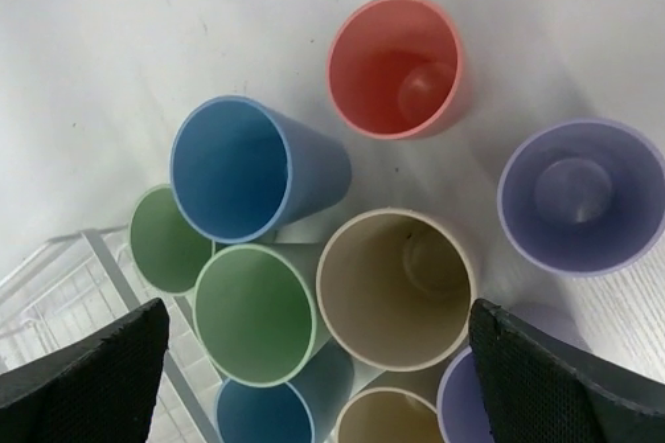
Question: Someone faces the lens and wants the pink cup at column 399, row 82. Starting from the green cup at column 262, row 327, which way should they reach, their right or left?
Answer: Left.

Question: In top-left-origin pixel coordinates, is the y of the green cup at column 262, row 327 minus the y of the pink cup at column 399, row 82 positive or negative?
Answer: Positive.

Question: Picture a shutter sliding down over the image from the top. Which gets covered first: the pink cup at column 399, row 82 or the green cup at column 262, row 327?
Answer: The pink cup.

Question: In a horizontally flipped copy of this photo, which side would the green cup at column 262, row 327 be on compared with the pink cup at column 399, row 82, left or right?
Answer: Right.

